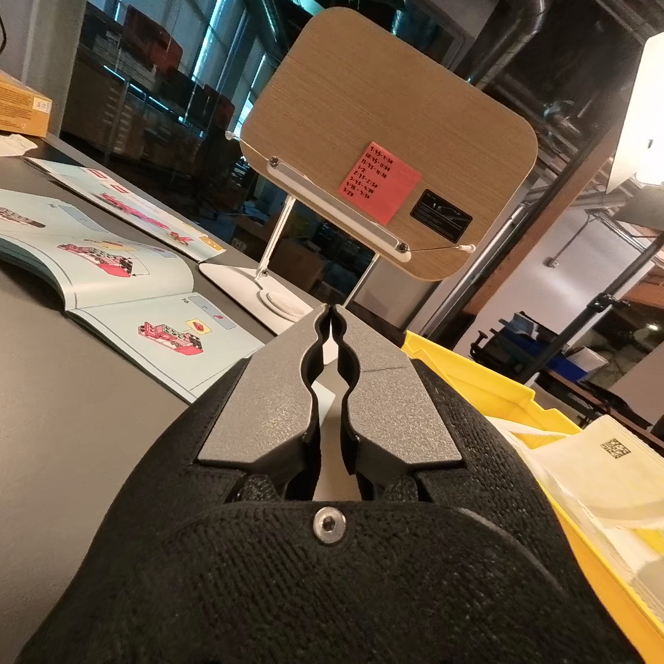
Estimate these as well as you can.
In camera coordinates, pixel (463, 240) has a depth of 35.1 centimetres.
The distance from the camera to pixel (171, 203) is 316.0 centimetres.
The segment joining pixel (463, 240) and pixel (171, 203) has a length of 369.6 centimetres.
distance from pixel (427, 37) to pixel (600, 47) is roughly 153.7 centimetres
Going straight from pixel (348, 15) to pixel (17, 610) covers 57.1 centimetres.
In this image, the depth of pixel (348, 15) is roughly 35.4 centimetres.
